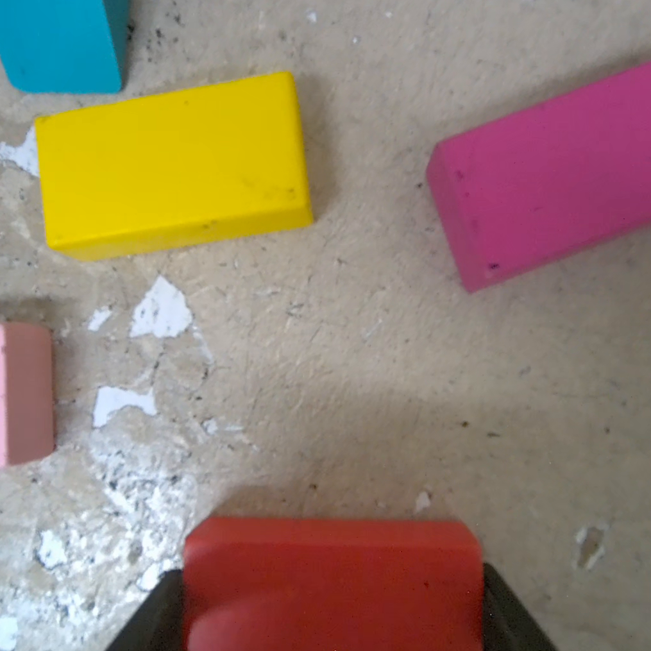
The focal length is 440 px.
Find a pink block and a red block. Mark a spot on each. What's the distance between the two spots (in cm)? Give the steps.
Pink block: pixel (640, 147), depth ≈ 8.6 cm
Red block: pixel (328, 609), depth ≈ 8.4 cm
Difference in the image plane ≈ 10.5 cm
Depth difference = 8.6 - 8.4 = 0.2 cm
Distance = sqrt(difference in the image plane^2 + depth difference^2) = sqrt(10.5^2 + 0.2^2) = 10.5 cm
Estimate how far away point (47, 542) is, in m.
0.106
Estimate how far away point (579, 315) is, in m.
0.100
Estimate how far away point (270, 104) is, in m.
0.092
